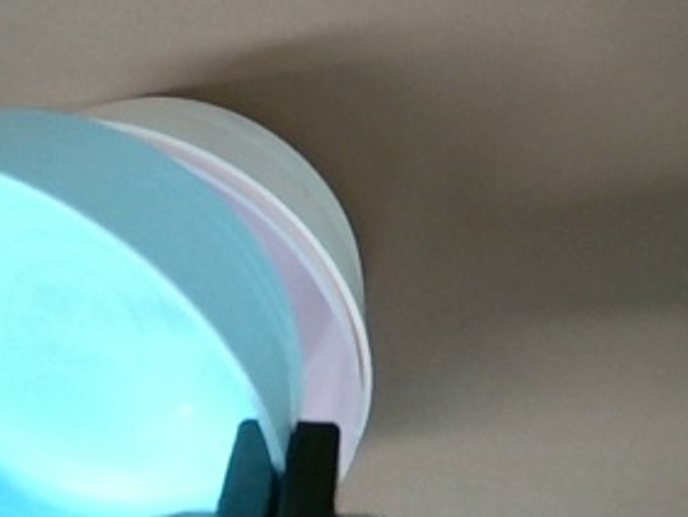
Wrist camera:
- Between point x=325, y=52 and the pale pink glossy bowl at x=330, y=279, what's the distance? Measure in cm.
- 5.7 cm
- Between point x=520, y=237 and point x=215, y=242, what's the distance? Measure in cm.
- 11.5 cm
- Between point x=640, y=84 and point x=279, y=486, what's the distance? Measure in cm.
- 13.3 cm
